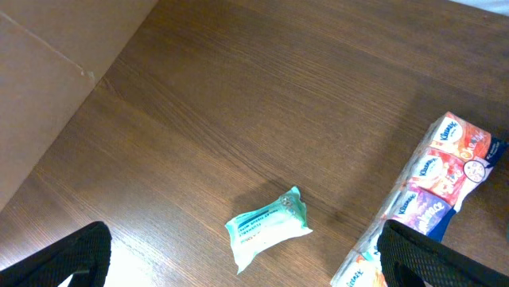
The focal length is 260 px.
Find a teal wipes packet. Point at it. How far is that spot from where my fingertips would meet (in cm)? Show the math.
Where the fingertips would meet: at (252, 235), depth ~ 9.5 cm
Teal wipes packet: at (262, 227), depth ~ 33.8 cm
Ahead = object depth - fingertip depth = 33.8 - 9.5 = 24.3 cm
Right of the fingertips ~ 1.1 cm
Down from the fingertips ~ 7.5 cm
Total distance = sqrt(ahead**2 + right**2 + down**2) = sqrt(24.3**2 + 1.1**2 + 7.5**2) = 25.5 cm
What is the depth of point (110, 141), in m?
0.472
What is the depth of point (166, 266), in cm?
39.0
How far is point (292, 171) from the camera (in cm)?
39.7
